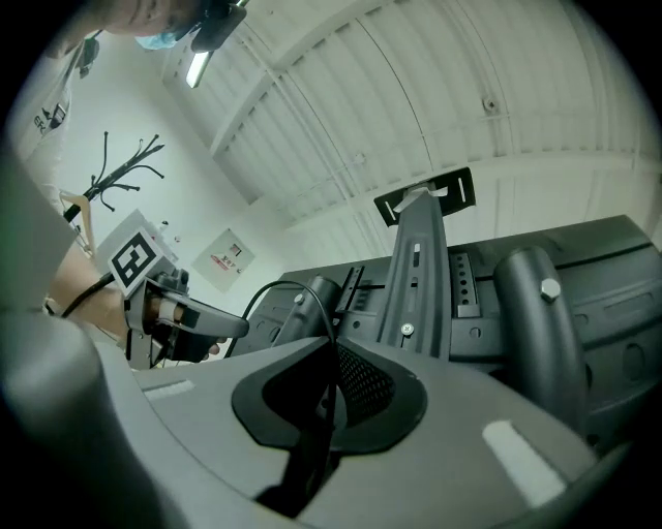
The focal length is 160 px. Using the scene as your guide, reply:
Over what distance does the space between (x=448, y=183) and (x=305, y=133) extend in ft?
5.026

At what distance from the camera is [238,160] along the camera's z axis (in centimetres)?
172.9

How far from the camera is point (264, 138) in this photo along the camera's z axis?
4.643 feet

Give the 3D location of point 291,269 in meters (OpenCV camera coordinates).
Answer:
(-0.626, 0.111, 2.299)

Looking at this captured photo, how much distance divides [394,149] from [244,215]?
180.0 cm

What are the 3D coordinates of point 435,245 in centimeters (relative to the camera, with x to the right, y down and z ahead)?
(13.3, -2.1, 18.0)

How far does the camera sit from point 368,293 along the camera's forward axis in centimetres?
31.8

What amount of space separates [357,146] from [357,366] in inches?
62.53

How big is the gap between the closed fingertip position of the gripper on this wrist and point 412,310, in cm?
9.4

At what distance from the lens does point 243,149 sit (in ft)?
5.188

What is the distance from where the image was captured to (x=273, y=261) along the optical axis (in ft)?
6.720

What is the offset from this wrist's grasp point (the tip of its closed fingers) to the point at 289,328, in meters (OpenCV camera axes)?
(-0.041, 0.020, 0.055)

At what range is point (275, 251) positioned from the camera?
6.846 ft

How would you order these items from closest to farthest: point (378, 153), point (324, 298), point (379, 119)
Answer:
1. point (324, 298)
2. point (379, 119)
3. point (378, 153)

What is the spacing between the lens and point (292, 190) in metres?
1.854

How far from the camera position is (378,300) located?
11.50 inches

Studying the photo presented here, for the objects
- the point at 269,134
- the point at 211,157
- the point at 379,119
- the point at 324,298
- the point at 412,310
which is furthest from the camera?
the point at 211,157

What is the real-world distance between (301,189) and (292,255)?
980mm

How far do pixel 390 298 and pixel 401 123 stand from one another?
4.749ft

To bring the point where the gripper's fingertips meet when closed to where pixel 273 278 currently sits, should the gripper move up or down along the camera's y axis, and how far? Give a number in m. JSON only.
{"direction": "down", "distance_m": 0.173}

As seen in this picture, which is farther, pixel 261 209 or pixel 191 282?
pixel 261 209

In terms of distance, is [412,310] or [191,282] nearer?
[412,310]

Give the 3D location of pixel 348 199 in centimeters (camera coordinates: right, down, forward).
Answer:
(14.2, -58.1, 140.5)

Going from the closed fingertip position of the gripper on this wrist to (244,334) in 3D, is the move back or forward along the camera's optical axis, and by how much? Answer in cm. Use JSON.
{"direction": "forward", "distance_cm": 6.4}

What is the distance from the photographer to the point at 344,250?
2.302 m

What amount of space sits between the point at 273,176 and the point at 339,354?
216.4cm
